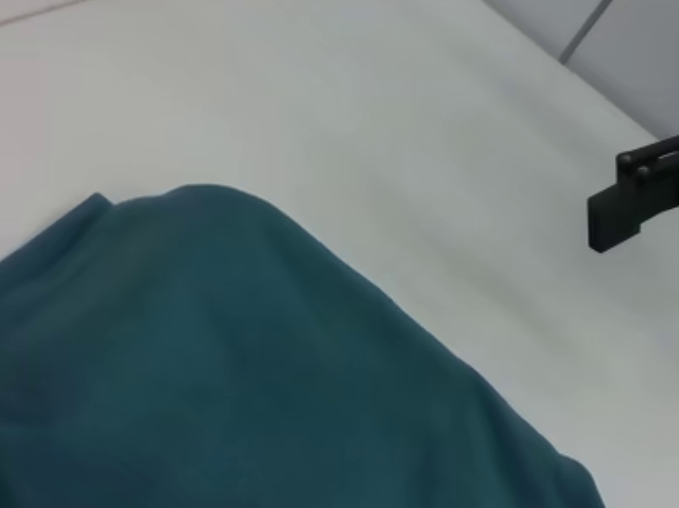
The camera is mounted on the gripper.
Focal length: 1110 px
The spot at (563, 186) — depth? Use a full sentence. The spot at (563, 186) is at a depth of 0.669 meters.
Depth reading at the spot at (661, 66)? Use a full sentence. The depth of the spot at (661, 66) is 0.772 meters.
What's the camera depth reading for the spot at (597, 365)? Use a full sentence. The depth of the spot at (597, 365) is 0.554 meters.
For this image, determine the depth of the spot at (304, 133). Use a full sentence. The distance between the camera and the spot at (304, 133) comes out to 0.574 meters.
